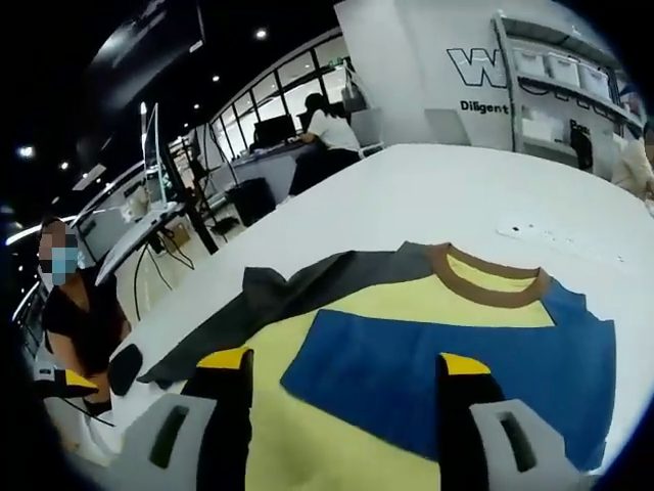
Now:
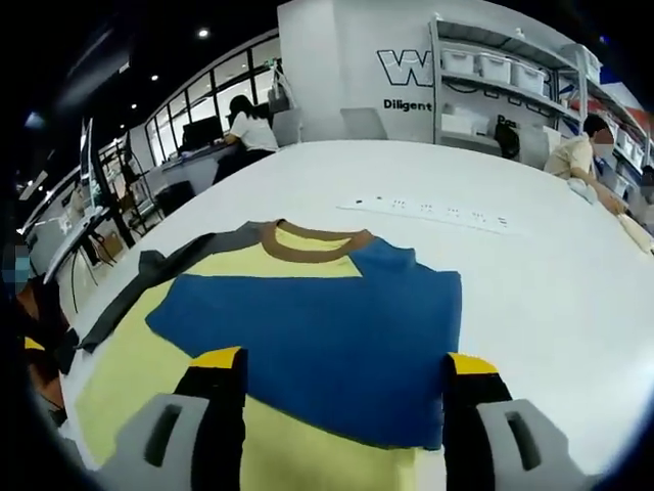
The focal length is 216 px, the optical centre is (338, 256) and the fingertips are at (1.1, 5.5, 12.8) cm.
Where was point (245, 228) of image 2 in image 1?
[406, 251]
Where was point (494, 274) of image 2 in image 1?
out of view
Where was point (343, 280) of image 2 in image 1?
[540, 332]
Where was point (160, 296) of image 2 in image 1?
[295, 342]
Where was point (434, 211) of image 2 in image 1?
[578, 247]
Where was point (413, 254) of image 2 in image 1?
[584, 300]
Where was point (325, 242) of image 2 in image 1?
[508, 281]
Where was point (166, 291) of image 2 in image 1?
[302, 334]
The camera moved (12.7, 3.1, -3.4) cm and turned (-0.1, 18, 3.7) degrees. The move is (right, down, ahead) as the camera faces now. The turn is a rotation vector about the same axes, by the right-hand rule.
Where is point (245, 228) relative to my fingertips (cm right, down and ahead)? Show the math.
Same point in image 1: (406, 251)
Lens distortion: too large to triangulate
Depth by eye: about 28.0 cm
Right of the camera: about -13.0 cm
Down from the camera: about -3.9 cm
From the fingertips = (right, down, depth) - fingertips = (-13.0, -3.9, 28.0) - (1.1, 5.5, 12.8) = (-14.1, -9.4, 15.2) cm
Between the fingers? no
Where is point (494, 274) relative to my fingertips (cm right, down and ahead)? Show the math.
Same point in image 1: out of view, so can't triangulate
Depth by eye: about 17.9 cm
Right of the camera: about 15.9 cm
Down from the camera: about 1.9 cm
From the fingertips = (right, down, depth) - fingertips = (15.9, 1.9, 17.9) - (1.1, 5.5, 12.8) = (14.8, -3.6, 5.1) cm
Between the fingers? no
